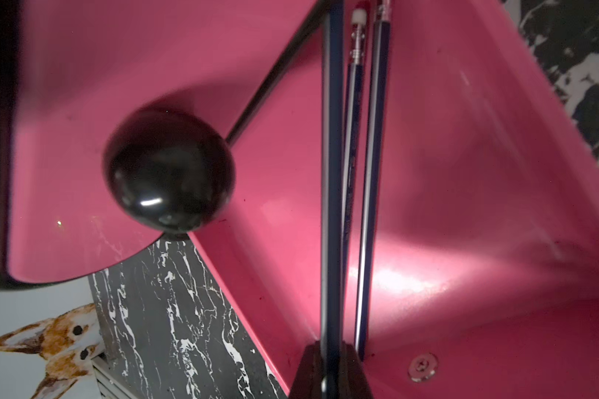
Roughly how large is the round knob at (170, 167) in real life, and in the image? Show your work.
Actual size ≈ 2.7 cm
Edge pixels: (145, 224), (193, 117)
Size in the image = sqrt((193 - 145)^2 + (224 - 117)^2) = 117 px
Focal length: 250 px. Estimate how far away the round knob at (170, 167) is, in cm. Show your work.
Depth = focal length * actual size / size in the image = 250 * 2.7 / 117 = 5.8 cm
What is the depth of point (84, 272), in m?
0.108
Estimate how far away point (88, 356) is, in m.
0.454
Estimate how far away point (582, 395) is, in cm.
7.4
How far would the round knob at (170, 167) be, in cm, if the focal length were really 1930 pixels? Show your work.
Depth = focal length * actual size / size in the image = 1930 * 2.7 / 117 = 44.5 cm
